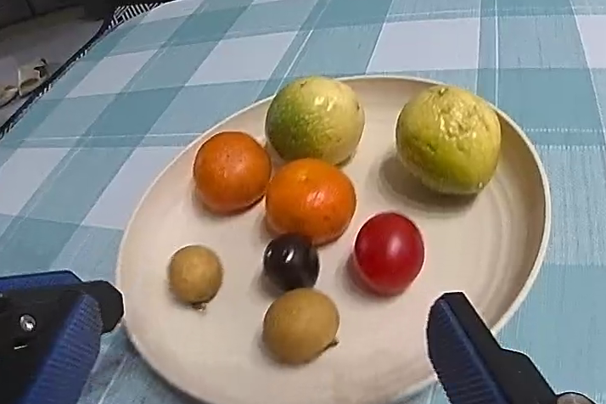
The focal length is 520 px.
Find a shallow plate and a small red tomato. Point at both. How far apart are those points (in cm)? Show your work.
Shallow plate: at (486, 242), depth ≈ 21.6 cm
Small red tomato: at (388, 249), depth ≈ 20.3 cm
Gap across the image ≈ 4.9 cm
Depth gap = 21.6 - 20.3 = 1.3 cm
Straight-line distance = √(gap across the image² + depth gap²) = √(4.9² + 1.3²) = 5.1 cm
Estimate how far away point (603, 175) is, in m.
0.225
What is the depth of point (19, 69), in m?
2.231
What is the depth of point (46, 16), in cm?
298.9
